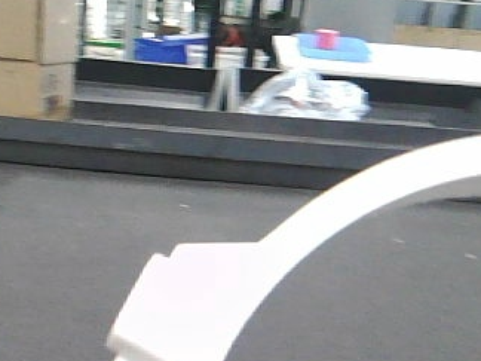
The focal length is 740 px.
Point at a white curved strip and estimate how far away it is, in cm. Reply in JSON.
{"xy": [192, 302], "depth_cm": 12.8}
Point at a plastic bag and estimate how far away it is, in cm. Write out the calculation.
Pixel: (297, 94)
Endpoints: (255, 90), (366, 98)
Span in the image = sqrt((366 - 255)^2 + (98 - 90)^2) = 111 px
Physical span ≈ 27.5 cm
Distance from the camera = focal length * physical span / span in the image = 740 * 27.5 / 111 = 183.3 cm
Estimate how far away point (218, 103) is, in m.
1.753
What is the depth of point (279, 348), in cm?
73.6
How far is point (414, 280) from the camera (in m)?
0.887
